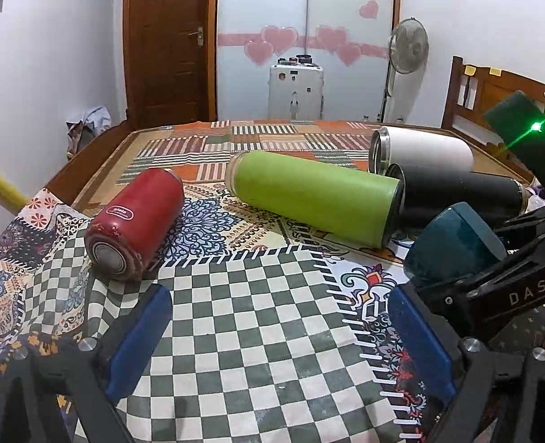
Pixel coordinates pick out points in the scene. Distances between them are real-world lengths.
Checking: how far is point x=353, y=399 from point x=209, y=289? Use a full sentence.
A string stretched from point x=353, y=399 to point x=209, y=289 would measure 13.1 centimeters.
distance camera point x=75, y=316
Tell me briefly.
The distance between the lens and point x=75, y=316 is 15.8 centimeters.
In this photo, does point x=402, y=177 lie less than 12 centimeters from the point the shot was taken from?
no
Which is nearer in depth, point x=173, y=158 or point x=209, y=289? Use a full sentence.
Weighing point x=173, y=158 against point x=209, y=289 for camera distance, the nearer is point x=209, y=289.
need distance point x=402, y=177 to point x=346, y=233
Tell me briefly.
The Euclidean distance from point x=402, y=177 to point x=346, y=233 measures 8.1 centimeters.
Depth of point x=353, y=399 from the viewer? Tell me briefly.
The camera is separated from point x=353, y=399 by 12.7 centimeters.
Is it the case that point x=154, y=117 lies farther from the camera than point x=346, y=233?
yes
